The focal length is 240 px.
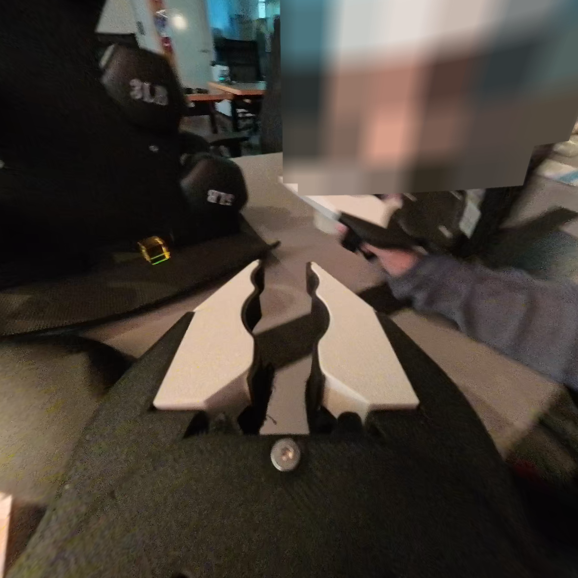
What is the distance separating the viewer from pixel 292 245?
1.244ft

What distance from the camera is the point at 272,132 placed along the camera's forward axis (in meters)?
1.067

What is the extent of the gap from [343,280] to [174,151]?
258 mm

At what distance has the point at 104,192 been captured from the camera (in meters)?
0.270

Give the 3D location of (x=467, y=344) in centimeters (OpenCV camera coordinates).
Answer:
(19.2, 5.9, 26.1)

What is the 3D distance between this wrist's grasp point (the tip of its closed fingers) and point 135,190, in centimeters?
24.4

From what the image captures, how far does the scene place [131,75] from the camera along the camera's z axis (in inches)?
8.06

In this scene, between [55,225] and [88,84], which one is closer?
[88,84]

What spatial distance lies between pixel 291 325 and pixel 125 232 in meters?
0.241

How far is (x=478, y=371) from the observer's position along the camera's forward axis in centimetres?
23.8

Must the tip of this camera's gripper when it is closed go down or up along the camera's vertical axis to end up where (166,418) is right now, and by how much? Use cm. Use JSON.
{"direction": "down", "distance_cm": 4.7}

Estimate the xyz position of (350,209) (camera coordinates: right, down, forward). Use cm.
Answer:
(5.4, -7.0, 21.2)

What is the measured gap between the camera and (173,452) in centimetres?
5.1

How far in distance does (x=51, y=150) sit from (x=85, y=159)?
25 mm

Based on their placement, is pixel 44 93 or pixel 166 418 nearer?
pixel 166 418

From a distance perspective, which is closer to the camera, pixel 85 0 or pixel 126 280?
pixel 85 0

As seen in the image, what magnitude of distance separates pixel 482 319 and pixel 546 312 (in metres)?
0.050

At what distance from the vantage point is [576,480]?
1.064 ft

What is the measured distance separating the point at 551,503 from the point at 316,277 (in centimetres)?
41.7

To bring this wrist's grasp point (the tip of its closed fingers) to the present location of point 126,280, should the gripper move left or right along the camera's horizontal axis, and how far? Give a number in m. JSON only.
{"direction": "left", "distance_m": 0.197}

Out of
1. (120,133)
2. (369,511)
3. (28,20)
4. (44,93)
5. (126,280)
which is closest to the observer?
(369,511)

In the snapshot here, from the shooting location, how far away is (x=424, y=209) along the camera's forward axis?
209 mm

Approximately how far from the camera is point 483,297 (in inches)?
9.76

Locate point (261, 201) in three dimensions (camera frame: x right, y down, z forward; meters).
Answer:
(-0.056, -0.177, 0.490)

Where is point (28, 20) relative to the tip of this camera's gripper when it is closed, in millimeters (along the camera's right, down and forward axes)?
(-197, -187, 31)

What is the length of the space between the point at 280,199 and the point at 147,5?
6119 mm

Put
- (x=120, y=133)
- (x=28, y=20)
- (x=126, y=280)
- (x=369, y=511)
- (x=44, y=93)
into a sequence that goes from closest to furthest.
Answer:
(x=369, y=511)
(x=28, y=20)
(x=44, y=93)
(x=120, y=133)
(x=126, y=280)
